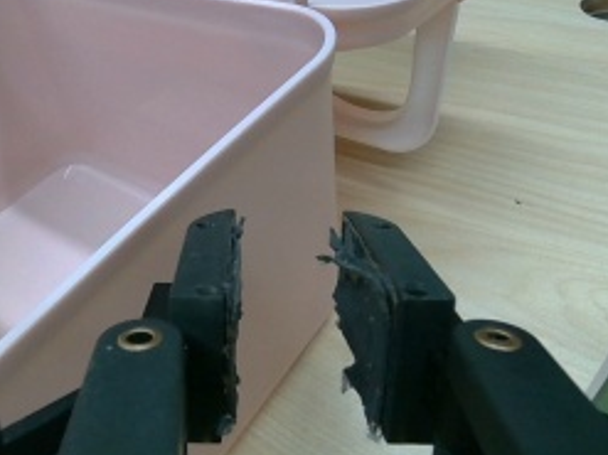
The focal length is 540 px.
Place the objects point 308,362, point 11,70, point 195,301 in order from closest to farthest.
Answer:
point 195,301
point 308,362
point 11,70

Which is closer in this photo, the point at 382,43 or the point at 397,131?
the point at 382,43

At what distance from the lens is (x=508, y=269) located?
24.8cm

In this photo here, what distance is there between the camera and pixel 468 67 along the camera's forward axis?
0.360 meters

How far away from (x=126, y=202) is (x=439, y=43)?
0.597ft

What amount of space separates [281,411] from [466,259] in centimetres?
10.9

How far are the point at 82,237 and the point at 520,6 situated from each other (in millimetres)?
350

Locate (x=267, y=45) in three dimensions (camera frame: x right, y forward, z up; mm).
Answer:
(-13, 186, 64)

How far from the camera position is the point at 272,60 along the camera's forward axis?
188 millimetres

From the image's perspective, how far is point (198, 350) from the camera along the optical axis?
72 mm

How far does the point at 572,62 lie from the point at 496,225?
0.153m

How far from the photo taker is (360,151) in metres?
0.313

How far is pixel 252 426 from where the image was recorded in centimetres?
20.7

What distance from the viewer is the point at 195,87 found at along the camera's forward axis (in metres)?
0.222

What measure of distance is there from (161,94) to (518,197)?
18.0 cm

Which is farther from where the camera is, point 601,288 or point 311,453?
point 601,288

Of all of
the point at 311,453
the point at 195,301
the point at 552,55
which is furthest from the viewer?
the point at 552,55

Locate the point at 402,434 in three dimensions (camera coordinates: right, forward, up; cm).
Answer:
(1.4, 7.9, -3.0)

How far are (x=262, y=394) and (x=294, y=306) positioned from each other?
3.7cm

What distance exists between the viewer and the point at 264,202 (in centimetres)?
14.6

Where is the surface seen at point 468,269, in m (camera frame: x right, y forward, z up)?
(0.073, 0.250, -0.019)

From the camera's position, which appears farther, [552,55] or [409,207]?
[552,55]

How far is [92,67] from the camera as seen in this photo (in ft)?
0.830
